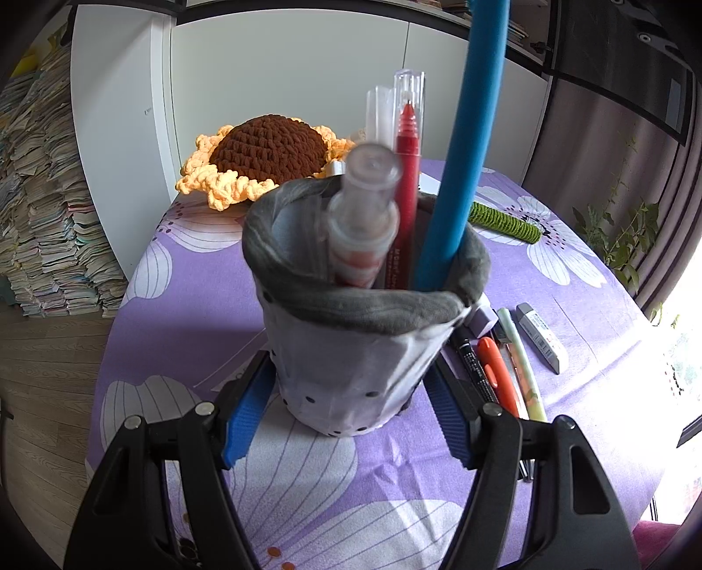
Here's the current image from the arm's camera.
Looking at this photo, would you say point x=334, y=110 is nearer to the camera than point x=283, y=175? Return a boolean. -> False
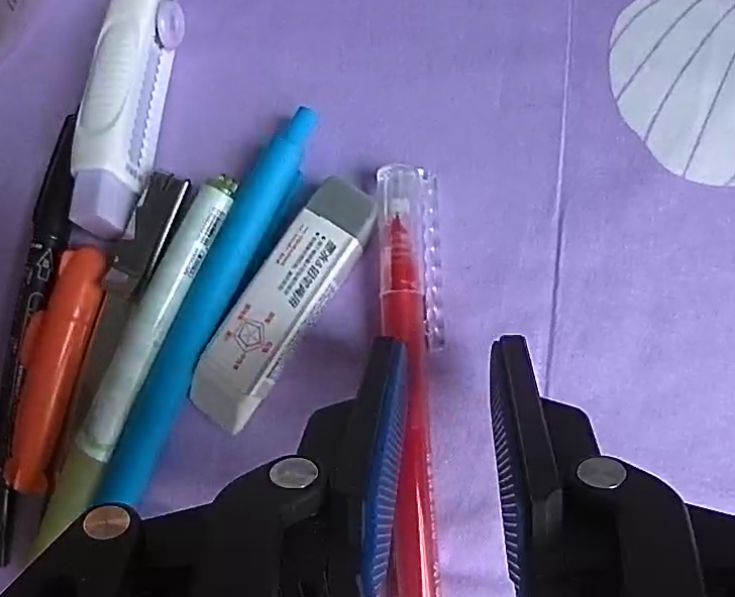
Looking at this photo, would you say point x=8, y=47 is nearer to the camera than point x=116, y=279? Return a boolean. -> False
